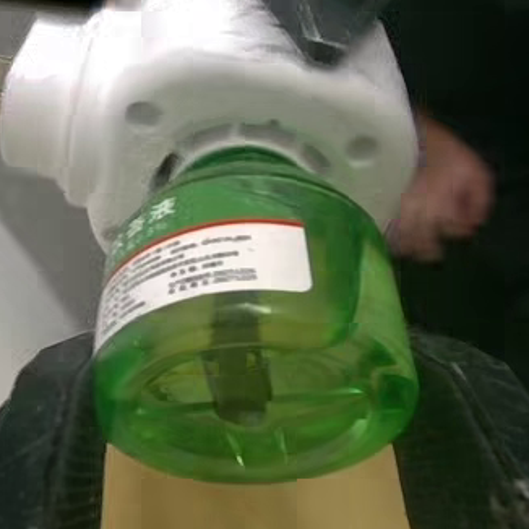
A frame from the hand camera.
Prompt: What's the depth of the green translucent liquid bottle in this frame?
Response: 7.3 cm

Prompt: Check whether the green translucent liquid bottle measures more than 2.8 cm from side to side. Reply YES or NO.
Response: YES

